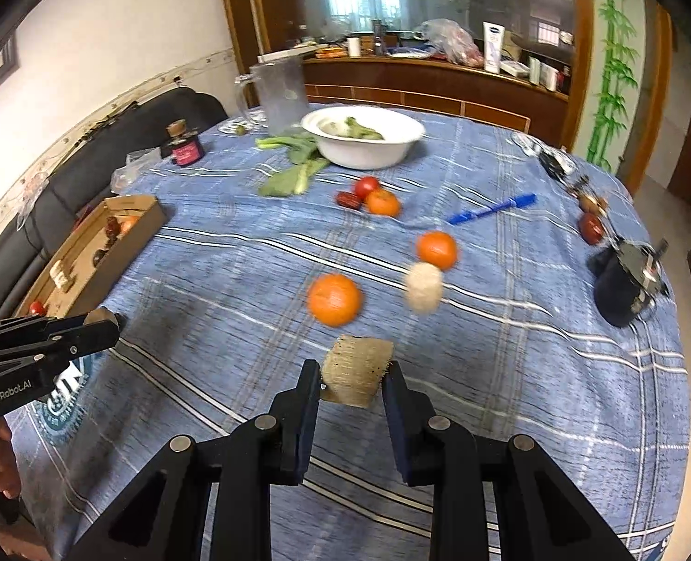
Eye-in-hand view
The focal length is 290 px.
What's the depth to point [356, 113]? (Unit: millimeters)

About 363 mm.

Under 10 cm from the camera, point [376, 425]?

no

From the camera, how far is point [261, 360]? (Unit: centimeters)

It's about 18.7 cm away.

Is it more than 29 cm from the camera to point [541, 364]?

no

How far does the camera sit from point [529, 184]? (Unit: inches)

About 11.7 in from the camera.

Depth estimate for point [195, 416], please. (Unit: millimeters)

161 mm, roughly.

